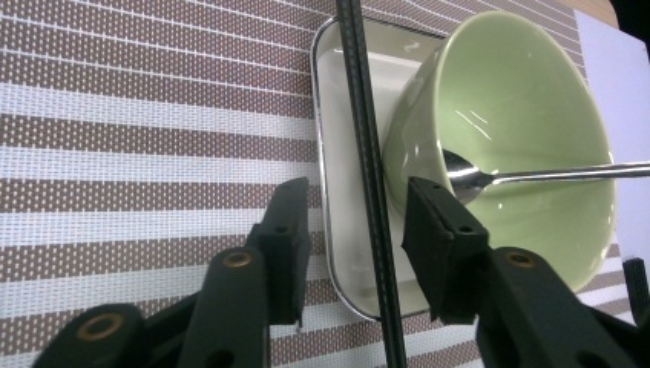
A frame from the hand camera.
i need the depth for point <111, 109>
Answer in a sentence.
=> From where the picture was taken, point <111, 109> is about 12.9 centimetres away.
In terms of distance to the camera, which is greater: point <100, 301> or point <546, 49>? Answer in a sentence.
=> Of point <100, 301> and point <546, 49>, the one with the larger depth is point <546, 49>.
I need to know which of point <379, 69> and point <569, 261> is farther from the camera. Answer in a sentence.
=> Of point <379, 69> and point <569, 261>, the one sitting further away is point <379, 69>.
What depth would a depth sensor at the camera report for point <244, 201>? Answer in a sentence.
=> From the lens, point <244, 201> is about 14.7 centimetres away.
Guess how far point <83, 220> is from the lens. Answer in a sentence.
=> The depth of point <83, 220> is 11.9 centimetres.
